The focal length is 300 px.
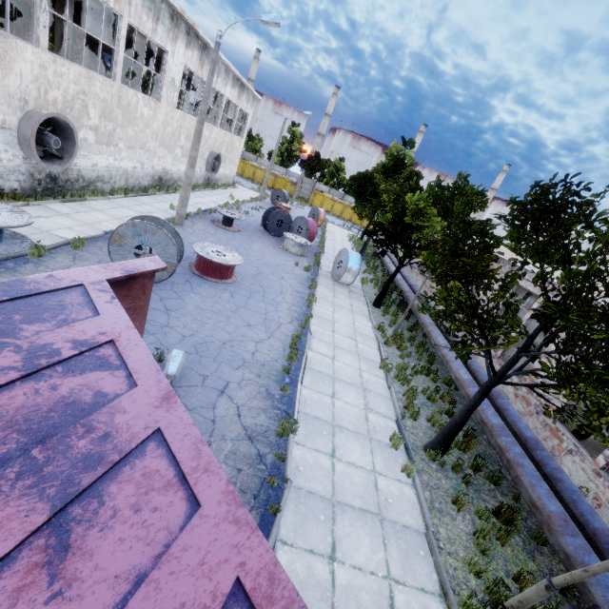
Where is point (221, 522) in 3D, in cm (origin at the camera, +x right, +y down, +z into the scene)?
(-53, 138, 193)

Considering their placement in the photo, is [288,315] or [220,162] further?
[220,162]

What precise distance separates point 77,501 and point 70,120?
16934 mm

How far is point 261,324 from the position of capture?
1069cm

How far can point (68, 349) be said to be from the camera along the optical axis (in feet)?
8.74

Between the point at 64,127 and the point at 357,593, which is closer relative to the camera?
the point at 357,593

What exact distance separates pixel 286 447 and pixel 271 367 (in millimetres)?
2625

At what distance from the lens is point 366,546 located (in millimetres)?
5348

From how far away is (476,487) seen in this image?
7645 mm

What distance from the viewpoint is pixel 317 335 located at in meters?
11.6

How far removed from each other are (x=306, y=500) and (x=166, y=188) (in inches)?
894

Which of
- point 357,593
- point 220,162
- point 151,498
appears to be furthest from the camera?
point 220,162

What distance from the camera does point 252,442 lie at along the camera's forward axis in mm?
6328

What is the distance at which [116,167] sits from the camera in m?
16.9

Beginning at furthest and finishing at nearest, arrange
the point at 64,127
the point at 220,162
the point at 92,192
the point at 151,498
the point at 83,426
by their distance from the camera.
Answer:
the point at 220,162 → the point at 92,192 → the point at 64,127 → the point at 83,426 → the point at 151,498

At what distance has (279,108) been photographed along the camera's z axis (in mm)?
78250

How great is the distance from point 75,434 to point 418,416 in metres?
8.84

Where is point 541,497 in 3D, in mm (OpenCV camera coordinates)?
(4977, 4039, 6383)

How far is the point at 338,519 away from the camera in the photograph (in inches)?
220

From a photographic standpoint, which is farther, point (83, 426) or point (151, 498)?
point (83, 426)

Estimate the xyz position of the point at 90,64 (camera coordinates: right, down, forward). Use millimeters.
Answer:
(-23722, -26680, 33812)

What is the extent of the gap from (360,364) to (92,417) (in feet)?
30.9

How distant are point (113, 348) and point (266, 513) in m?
4.07
